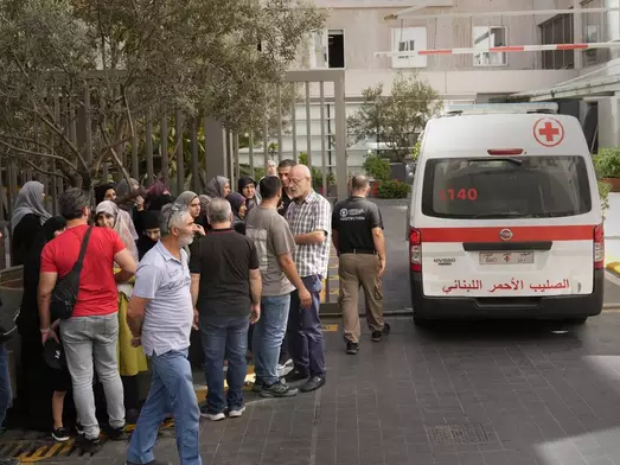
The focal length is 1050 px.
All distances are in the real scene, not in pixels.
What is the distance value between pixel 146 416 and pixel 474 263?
476 centimetres

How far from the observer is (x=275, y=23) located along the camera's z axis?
35.7ft

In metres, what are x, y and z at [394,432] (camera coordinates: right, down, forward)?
(0.60, 1.42, 7.48)

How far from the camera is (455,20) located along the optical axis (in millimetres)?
37322

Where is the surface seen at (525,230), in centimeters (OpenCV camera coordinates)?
(211, -2, 1028)

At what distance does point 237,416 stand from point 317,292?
5.00 ft

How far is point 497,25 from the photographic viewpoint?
38.1 m

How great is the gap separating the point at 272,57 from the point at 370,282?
2693mm

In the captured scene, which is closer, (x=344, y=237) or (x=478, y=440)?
(x=478, y=440)

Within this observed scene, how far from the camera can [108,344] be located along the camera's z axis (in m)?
7.09

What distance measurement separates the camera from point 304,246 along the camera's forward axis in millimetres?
9094

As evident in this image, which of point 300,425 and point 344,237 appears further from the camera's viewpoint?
point 344,237

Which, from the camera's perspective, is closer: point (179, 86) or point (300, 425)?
point (300, 425)

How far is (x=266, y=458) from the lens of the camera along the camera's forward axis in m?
6.94

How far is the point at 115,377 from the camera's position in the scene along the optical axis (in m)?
7.23

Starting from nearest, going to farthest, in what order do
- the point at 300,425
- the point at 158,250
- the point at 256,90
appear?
the point at 158,250 → the point at 300,425 → the point at 256,90

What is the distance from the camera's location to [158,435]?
7.48 m

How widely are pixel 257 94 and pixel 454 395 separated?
412 cm

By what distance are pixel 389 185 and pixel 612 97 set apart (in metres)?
7.80

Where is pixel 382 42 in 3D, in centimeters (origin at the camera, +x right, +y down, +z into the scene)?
(259, -683, 3765)

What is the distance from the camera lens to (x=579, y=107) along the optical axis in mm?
26412

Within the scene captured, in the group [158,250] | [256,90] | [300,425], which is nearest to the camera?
[158,250]

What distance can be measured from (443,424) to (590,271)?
335 centimetres
